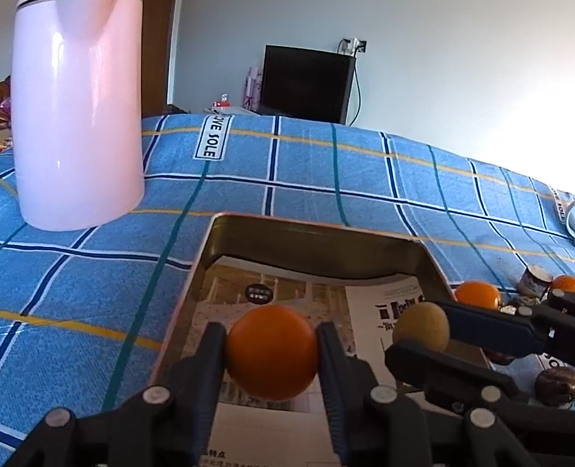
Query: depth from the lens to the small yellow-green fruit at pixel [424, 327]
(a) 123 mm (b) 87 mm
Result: a
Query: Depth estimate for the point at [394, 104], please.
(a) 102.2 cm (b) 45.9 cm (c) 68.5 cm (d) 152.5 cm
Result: d
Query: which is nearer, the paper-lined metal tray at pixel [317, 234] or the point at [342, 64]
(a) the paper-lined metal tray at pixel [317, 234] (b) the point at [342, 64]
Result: a
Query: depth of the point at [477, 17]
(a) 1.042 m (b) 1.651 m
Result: a
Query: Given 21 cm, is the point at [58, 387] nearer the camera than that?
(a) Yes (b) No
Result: a
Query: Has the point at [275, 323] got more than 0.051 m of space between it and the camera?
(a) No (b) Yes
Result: b
